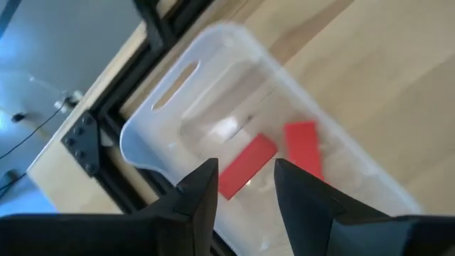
Distance from the claw tips to the red bar block at [258, 153] is estimated at one hundred nineteen millimetres.
